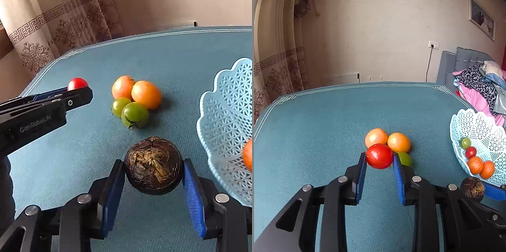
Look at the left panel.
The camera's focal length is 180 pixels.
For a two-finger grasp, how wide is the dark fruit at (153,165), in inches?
~1.5 in

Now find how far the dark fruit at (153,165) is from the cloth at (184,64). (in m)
~0.258 m

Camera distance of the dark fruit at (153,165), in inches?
~4.1 in

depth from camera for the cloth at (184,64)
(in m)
~0.322 m

